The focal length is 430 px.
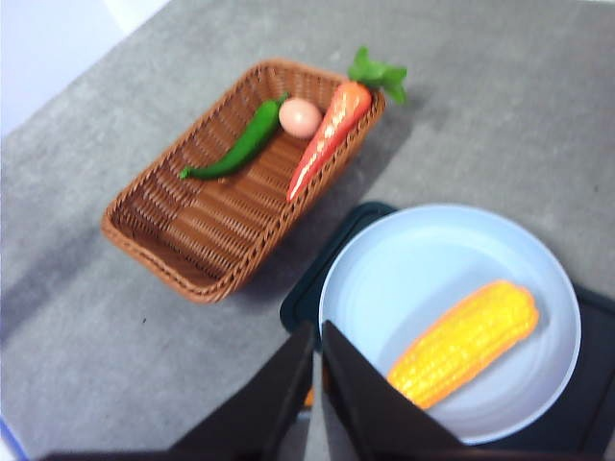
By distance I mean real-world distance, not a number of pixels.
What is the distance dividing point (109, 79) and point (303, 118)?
0.44 m

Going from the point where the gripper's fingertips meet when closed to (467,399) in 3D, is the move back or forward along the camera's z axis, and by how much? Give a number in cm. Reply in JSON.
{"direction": "forward", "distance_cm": 21.0}

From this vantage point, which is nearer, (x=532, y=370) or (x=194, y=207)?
(x=532, y=370)

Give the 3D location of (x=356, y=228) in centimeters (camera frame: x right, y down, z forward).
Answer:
(4.2, -0.1, 44.9)

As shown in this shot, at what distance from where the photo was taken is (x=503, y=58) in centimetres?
55.1

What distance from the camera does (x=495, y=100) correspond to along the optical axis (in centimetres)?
51.2

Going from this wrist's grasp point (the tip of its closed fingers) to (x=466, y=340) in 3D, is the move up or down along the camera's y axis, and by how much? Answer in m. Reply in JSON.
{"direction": "down", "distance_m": 0.050}

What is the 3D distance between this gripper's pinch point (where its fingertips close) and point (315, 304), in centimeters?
29.1

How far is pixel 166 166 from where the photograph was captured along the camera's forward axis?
0.49 meters

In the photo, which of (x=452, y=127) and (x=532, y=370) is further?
(x=452, y=127)

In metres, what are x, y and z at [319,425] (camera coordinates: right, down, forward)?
(0.004, 0.159, 0.351)

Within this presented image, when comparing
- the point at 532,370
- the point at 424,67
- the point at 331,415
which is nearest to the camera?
the point at 331,415

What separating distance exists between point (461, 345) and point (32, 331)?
0.45 m

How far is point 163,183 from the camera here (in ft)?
1.63

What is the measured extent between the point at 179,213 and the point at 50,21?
18.24 inches

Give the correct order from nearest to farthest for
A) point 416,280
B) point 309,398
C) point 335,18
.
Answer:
1. point 309,398
2. point 416,280
3. point 335,18

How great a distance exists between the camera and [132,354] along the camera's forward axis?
1.409ft

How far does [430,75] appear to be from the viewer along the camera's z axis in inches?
22.19

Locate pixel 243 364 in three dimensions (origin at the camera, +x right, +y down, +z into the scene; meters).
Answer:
(-0.065, 0.124, 0.396)

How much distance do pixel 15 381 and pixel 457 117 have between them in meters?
0.56

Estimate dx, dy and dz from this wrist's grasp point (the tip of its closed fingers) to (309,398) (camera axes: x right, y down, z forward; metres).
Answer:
(-0.005, 0.113, 0.243)

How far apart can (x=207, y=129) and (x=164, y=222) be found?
0.12 metres

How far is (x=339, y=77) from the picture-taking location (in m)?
0.49

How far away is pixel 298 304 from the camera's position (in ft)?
1.36

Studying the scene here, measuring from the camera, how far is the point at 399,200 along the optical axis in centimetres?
46.2

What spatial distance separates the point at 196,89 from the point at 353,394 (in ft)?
2.19
